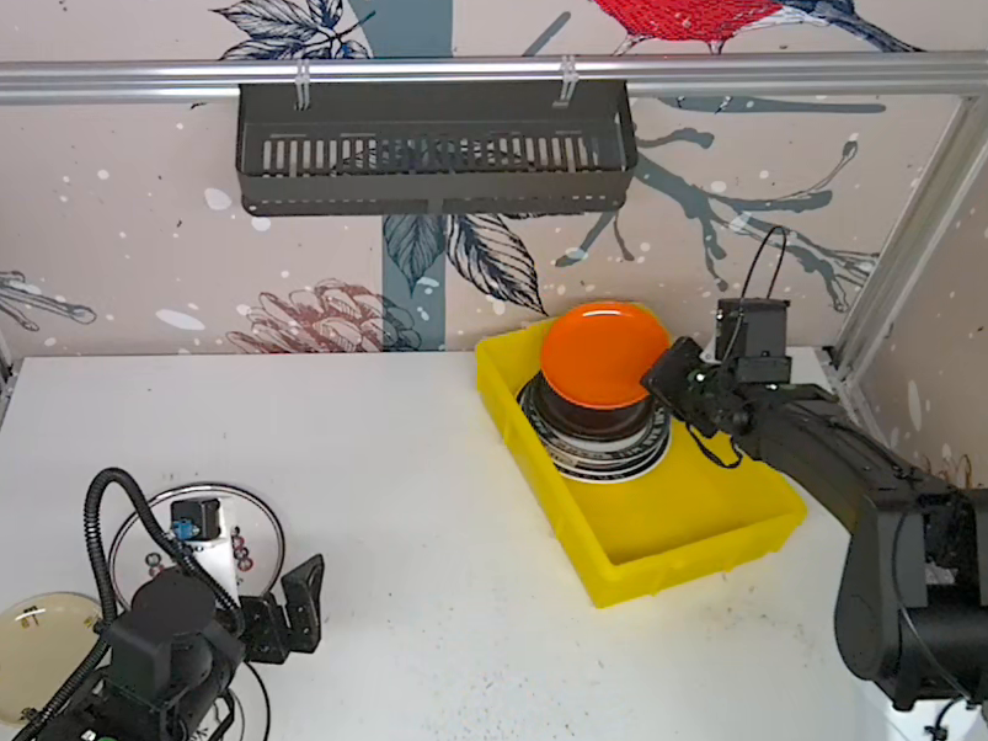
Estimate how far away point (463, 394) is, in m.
1.233
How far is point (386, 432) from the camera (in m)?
1.168
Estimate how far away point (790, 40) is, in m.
0.961
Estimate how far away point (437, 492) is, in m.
1.093
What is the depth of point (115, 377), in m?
1.244
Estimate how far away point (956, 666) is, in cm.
57.3
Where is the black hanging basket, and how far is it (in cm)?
(310, 147), 97.2 cm
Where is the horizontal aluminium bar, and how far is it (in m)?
(984, 79), 0.959 m
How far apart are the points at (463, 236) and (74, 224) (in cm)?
49.5
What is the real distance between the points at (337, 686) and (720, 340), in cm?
52.1
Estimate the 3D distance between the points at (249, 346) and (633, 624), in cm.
65.0
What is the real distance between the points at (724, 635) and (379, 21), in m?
0.765
